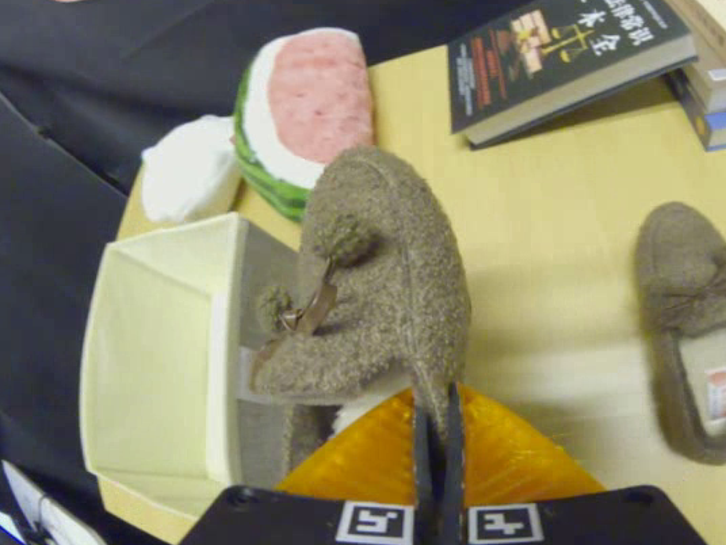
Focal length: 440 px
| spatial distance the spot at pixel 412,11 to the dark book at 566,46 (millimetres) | 344 |
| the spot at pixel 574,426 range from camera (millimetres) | 293 |
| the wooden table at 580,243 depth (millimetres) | 356 |
